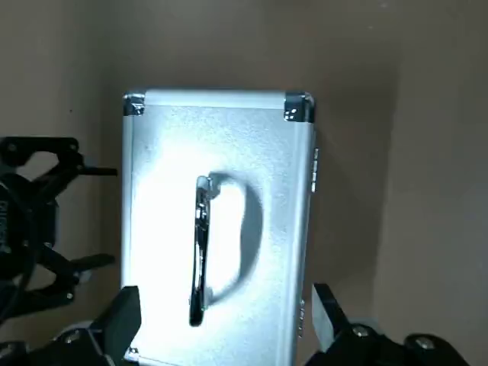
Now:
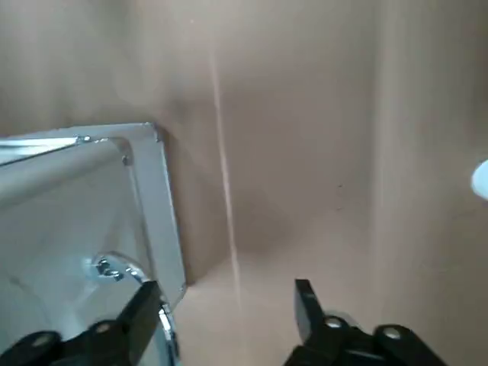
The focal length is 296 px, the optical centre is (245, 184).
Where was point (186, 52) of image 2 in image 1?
[357, 55]
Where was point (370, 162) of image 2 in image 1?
out of view
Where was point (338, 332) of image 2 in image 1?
on the gripper
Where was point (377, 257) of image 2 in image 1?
out of view
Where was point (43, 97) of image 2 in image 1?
[180, 80]
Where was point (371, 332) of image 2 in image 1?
on the gripper
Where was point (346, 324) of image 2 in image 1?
on the gripper
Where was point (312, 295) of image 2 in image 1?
on the gripper
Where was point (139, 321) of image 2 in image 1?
on the gripper
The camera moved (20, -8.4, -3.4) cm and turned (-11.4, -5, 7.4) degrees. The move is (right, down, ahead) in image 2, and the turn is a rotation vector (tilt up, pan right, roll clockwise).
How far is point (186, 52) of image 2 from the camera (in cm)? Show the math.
In image 1: (357, 55)
Lens distortion: small
Corrected for the turn = (357, 55) rotated by (11.4, 5, -7.4) degrees = (379, -48)
Parallax in x = 379 - 186 = 193 px
Pixels from centre = 379 - 245 = 134 px
Depth = (focal length · move right - pixels from centre · move ahead) / parallax = (296 · 20 - 134 · (-3.4)) / 193 = (5920 - (-455.6)) / 193 = 6375.6 / 193 = 33.0 cm
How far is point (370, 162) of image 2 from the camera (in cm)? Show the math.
In image 1: out of view, so can't triangulate
Estimated depth ≈ 31.1 cm
